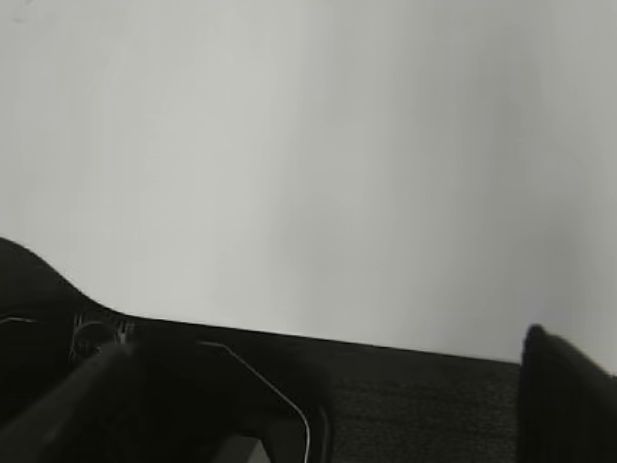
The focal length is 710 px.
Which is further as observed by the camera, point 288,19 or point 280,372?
point 280,372

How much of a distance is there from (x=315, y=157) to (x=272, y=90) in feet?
0.094

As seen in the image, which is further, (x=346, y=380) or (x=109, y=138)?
(x=346, y=380)

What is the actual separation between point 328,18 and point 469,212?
0.085 m

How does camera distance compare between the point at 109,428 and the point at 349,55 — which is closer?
the point at 109,428

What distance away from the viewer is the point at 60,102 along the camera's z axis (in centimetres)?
25.9

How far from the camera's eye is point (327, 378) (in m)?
0.963

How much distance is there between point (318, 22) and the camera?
0.255 meters

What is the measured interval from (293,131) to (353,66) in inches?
1.24

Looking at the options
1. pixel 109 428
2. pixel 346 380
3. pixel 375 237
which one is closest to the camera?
pixel 109 428

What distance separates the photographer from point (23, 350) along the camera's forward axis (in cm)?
93.4

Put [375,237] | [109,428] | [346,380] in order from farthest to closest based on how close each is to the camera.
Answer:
[346,380], [375,237], [109,428]

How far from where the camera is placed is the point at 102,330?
926 millimetres

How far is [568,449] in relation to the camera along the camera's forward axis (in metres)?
0.097

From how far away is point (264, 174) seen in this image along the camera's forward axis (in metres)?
0.253

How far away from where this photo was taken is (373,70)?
252mm

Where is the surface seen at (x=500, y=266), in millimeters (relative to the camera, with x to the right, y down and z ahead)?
(67, 12, 246)

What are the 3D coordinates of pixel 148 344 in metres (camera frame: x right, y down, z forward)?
(-0.202, 0.144, 0.915)

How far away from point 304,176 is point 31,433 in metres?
0.171

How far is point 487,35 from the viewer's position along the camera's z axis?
0.821 feet

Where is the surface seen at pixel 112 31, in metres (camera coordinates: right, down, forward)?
(-0.070, -0.072, 0.259)

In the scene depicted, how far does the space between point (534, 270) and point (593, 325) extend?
28mm
